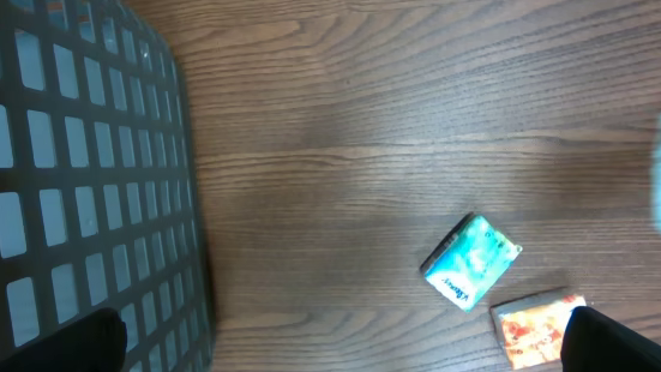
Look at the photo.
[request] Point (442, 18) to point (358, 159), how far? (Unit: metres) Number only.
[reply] 0.147
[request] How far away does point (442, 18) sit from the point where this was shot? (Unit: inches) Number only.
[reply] 13.9
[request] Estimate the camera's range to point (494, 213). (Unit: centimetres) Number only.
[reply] 35.7
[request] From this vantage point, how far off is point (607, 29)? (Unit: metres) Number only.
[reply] 0.337
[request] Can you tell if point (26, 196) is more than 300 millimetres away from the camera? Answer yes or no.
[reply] no
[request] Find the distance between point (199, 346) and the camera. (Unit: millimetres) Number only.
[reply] 326
